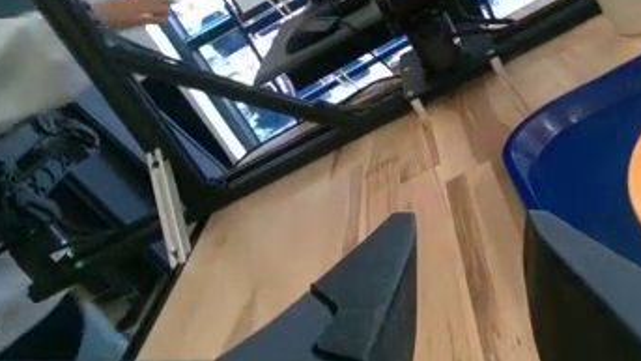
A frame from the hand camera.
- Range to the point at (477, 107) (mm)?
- 644 millimeters.
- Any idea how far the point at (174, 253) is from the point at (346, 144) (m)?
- 0.239 meters.
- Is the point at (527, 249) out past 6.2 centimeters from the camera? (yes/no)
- Yes.
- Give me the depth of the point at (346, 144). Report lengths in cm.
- 77.0 centimeters.
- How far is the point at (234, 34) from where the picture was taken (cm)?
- 363.7 centimeters.
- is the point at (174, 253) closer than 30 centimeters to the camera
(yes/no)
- No.
